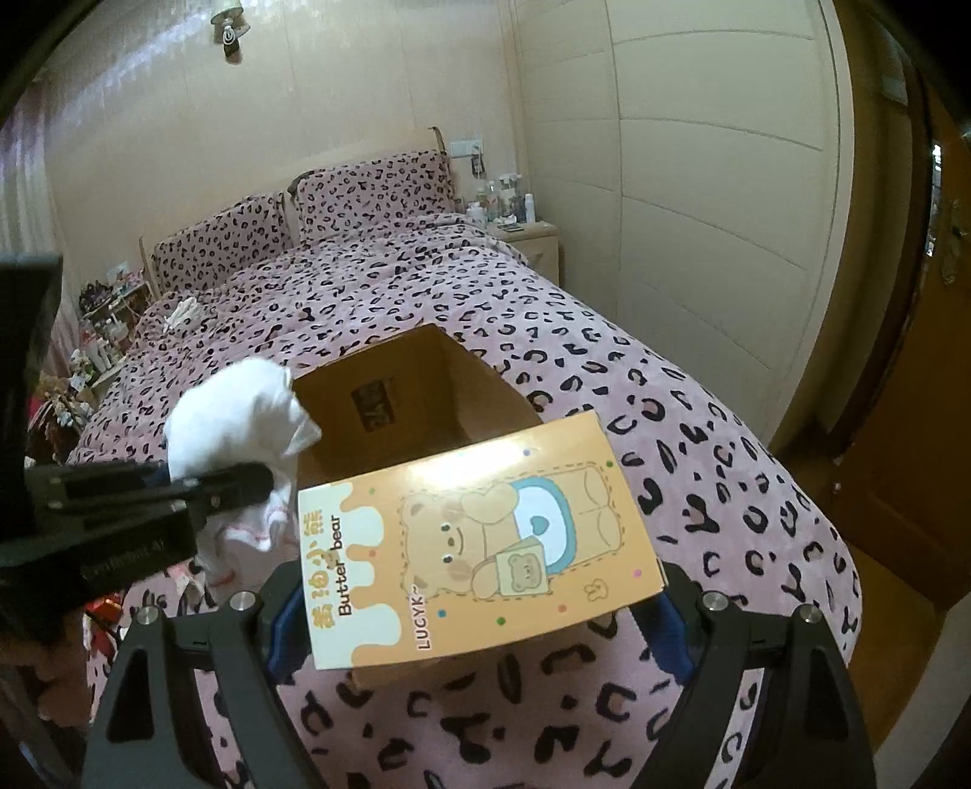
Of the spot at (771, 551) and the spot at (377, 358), the spot at (771, 551) is lower.
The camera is 32.8 cm above the bed.
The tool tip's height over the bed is 21.3 cm.
